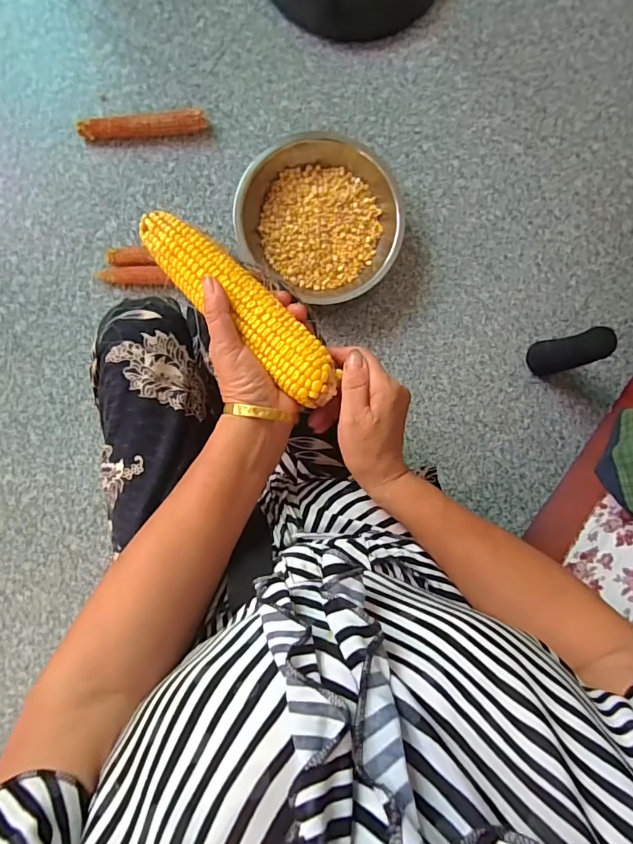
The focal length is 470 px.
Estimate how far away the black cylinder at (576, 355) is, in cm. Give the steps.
Edges: (526, 364), (617, 337)
True span ~ 16.0 cm
Span in the image = sqrt((617 - 526)**2 + (364 - 337)**2) = 95 px
Distance = focal length * true span / span in the image = 470 * 16.0 / 95 = 79.2 cm
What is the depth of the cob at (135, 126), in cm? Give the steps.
Edges: (78, 134), (208, 121)
True span ~ 22.5 cm
Span in the image = sqrt((208 - 78)**2 + (134 - 121)**2) = 131 px
Distance = focal length * true span / span in the image = 470 * 22.5 / 131 = 80.7 cm
